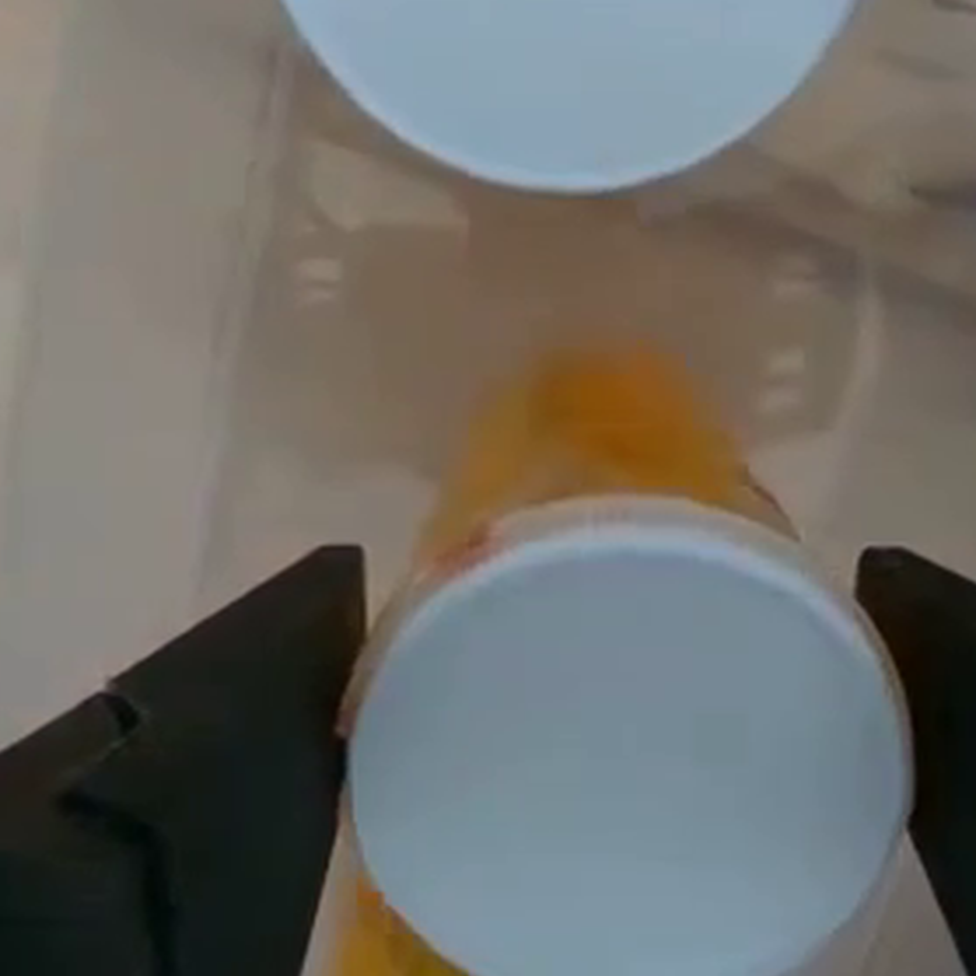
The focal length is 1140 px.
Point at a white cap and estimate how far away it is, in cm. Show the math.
Location: (631, 774)
Edges: (351, 752), (907, 752)
Apparent span = 907 - 351 = 556 px
Actual span ≈ 4.1 cm
Depth = focal length · actual span / apparent span = 1140 · 4.1 / 556 = 8.4 cm
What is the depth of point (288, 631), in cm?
8.5
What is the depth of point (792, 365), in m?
0.158
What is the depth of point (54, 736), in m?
0.068
